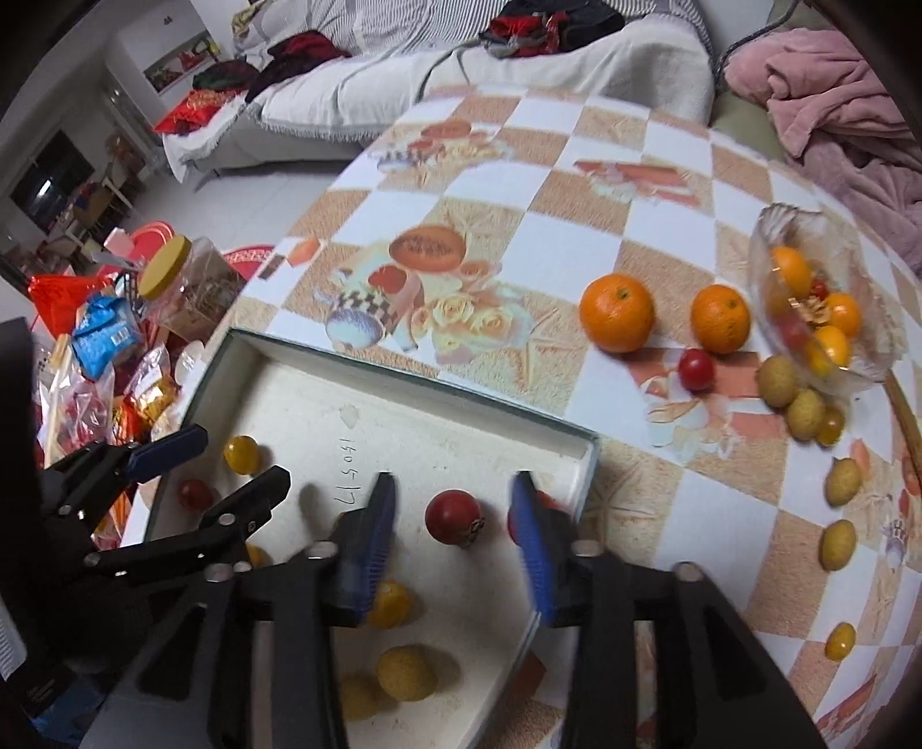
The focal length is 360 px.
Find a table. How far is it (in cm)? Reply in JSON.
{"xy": [519, 189], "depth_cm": 22.5}
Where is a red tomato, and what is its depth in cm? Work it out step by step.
Position in the image: (453, 517)
Opposite edges: (439, 543), (468, 493)
Apparent span = √((468 - 439)² + (543 - 493)²) = 58 px
Real span ≈ 2.3 cm
Depth = focal length · real span / apparent span = 360 · 2.3 / 58 = 14.3 cm
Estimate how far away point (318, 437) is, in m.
0.18
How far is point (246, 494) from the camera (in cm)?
12.9
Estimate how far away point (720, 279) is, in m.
0.17
